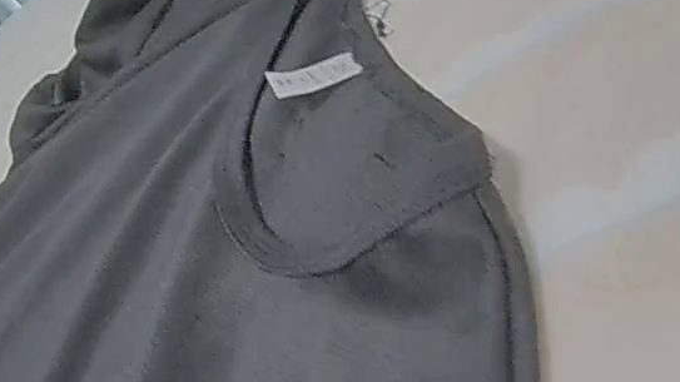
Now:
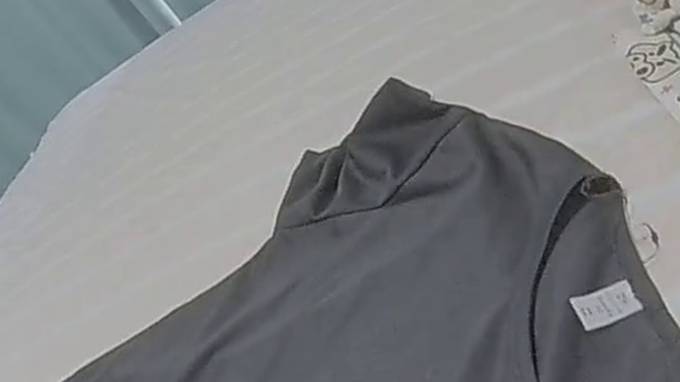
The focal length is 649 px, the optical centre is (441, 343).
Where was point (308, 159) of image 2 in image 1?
[47, 81]
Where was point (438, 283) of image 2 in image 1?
[127, 172]
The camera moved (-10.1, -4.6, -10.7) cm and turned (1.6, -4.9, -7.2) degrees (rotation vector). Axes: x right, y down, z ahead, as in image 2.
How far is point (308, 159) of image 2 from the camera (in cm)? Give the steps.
In image 1: (47, 81)
Lens distortion: too large to triangulate
Estimated depth ≈ 51.4 cm
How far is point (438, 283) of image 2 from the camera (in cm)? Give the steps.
In image 1: (127, 172)
Lens distortion: too large to triangulate
Estimated depth ≈ 37.7 cm
